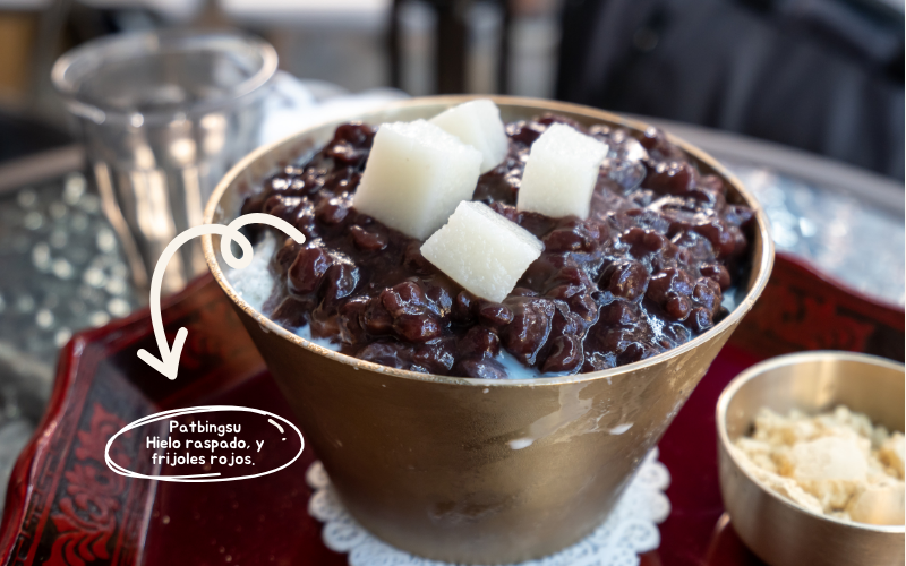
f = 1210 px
- Judging from the image, how far is the patbingsu dessert at (x=495, y=245) from the clear drinking glass at (x=163, y=130)?
- 20.4 centimeters.
- Please check if the clear drinking glass at (x=163, y=130)'s width goes beyond 10 centimeters. Write 1 for yes and 0 for no.
- 0
- How wide does the hand have to open to take the white rice cake cube at (x=416, y=177)?
- 3.1 centimeters.
